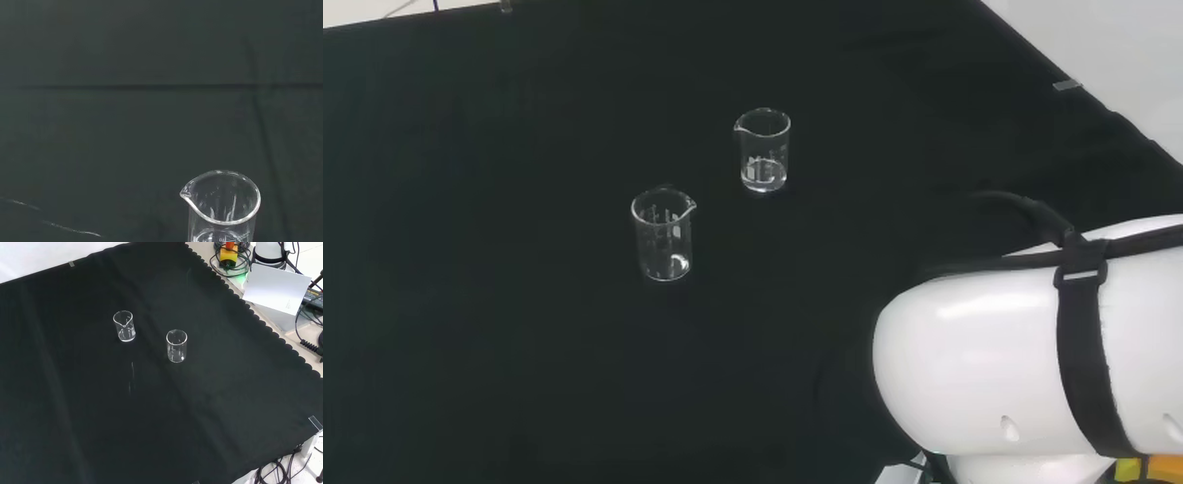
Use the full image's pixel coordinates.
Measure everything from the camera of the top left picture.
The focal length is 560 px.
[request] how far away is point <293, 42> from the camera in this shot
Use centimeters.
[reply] Measured from the camera, point <293, 42> is 88.0 centimeters away.
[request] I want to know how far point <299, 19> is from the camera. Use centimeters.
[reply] The z-distance from the camera to point <299, 19> is 93.4 centimeters.
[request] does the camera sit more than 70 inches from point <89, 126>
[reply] No
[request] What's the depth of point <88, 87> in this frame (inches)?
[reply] The camera sees point <88, 87> at a depth of 31.2 inches.
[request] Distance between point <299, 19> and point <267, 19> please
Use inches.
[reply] As the crow flies, point <299, 19> to point <267, 19> is 2.1 inches.
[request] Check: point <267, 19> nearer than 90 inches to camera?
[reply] Yes
